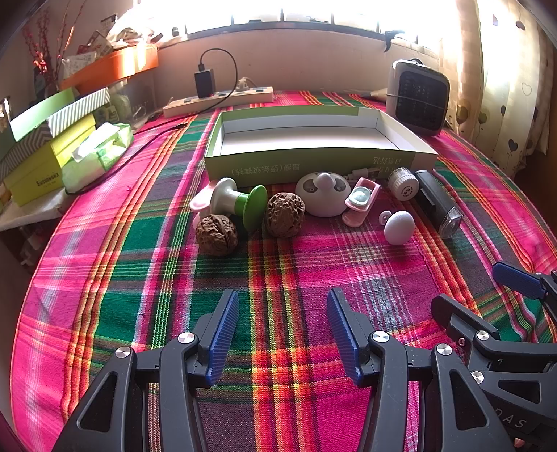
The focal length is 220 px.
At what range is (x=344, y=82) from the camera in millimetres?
535

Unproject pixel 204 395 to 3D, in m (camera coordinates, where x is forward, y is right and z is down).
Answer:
(0.084, -0.038, 0.085)

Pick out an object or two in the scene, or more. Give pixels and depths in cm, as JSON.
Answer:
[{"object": "plaid-covered desk", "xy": [281, 266], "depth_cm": 14.1}, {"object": "walnuts", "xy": [217, 235], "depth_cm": 13.4}]

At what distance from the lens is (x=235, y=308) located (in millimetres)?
112

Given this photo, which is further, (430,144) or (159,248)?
(430,144)

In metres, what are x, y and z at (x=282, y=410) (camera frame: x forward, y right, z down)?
(0.080, 0.001, 0.088)

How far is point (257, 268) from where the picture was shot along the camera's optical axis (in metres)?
0.141

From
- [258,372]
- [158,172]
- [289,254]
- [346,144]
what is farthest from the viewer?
[346,144]

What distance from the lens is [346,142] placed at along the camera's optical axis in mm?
268

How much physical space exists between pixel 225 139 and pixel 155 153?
0.107 meters

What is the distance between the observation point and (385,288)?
126 mm

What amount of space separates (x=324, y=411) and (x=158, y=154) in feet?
1.099

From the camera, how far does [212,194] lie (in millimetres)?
148

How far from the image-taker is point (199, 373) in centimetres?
5.9

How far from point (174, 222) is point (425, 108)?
1.341ft

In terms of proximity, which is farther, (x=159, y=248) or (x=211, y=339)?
(x=159, y=248)

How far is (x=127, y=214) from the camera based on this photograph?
0.186 m
